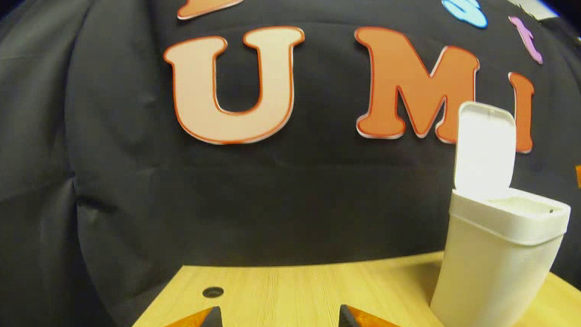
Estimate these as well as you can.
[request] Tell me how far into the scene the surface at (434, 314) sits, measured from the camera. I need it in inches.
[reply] 13.6 inches
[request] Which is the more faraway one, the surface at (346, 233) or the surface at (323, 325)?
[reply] the surface at (346, 233)
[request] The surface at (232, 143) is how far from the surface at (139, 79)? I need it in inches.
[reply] 13.2 inches
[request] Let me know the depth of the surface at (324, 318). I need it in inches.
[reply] 14.8 inches
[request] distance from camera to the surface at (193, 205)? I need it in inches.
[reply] 21.7 inches
